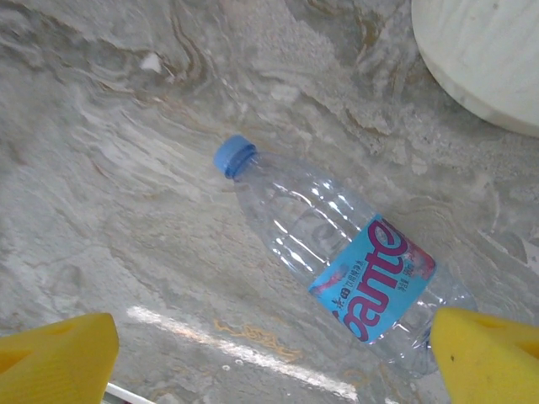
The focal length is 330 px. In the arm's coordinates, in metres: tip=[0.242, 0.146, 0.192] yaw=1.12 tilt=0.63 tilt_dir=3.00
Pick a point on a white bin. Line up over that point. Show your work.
White bin: at (488, 50)
Where the gripper would land: (312, 286)
Offset right in the picture ≈ 0.105 m
Offset up in the picture ≈ 0.131 m
Picture right, in the arm's axes = (cos(yaw), sin(yaw)) = (cos(1.12), sin(1.12)) = (0.436, 0.900)
Picture up, in the arm's axes = (-sin(yaw), cos(yaw)) = (-0.900, 0.436)
Move = offset right * picture right + offset up * picture up = 0.105 * (0.436, 0.900) + 0.131 * (-0.900, 0.436) = (-0.072, 0.152) m
New position = tip + move = (0.242, 0.146) + (-0.072, 0.152) = (0.170, 0.298) m
Distance to move = sqrt((-0.072)^2 + 0.152^2) = 0.168 m
Lined up before moving (within 0.02 m)? 0.168 >= 0.02, so no
